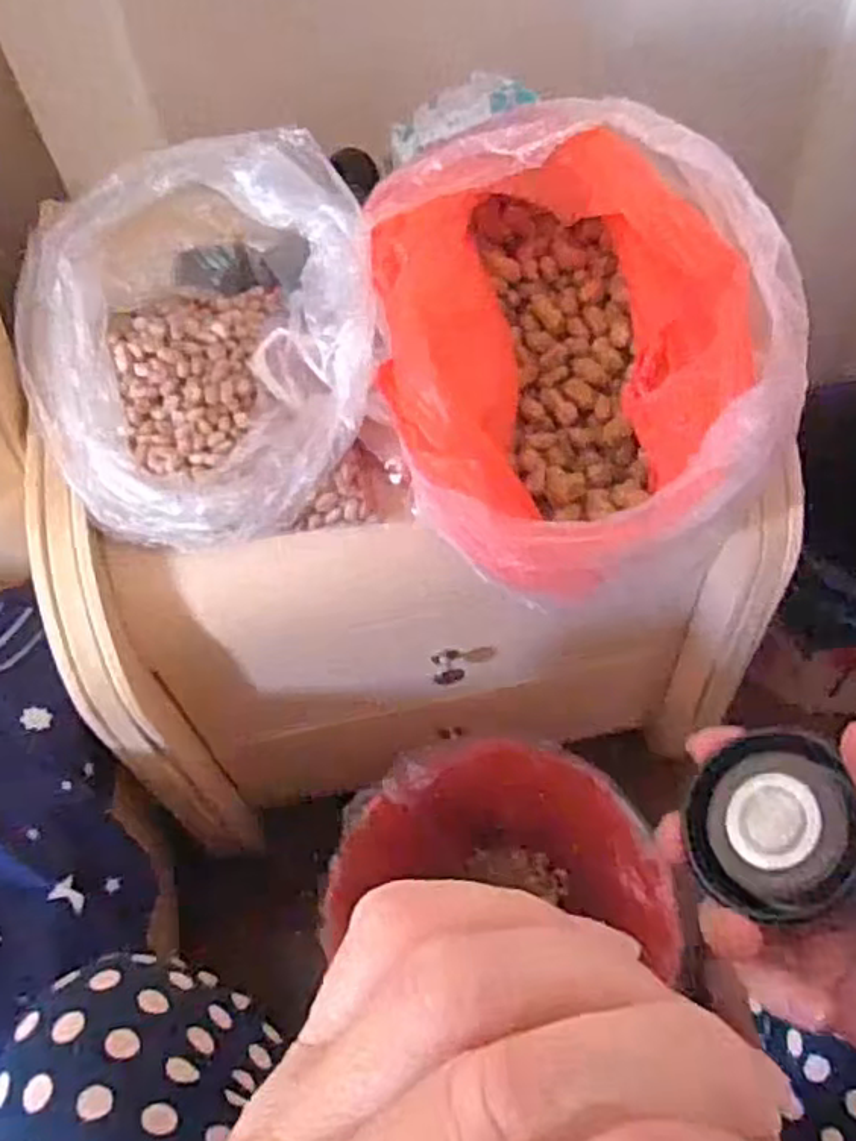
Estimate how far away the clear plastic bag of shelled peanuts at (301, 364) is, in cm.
51.4
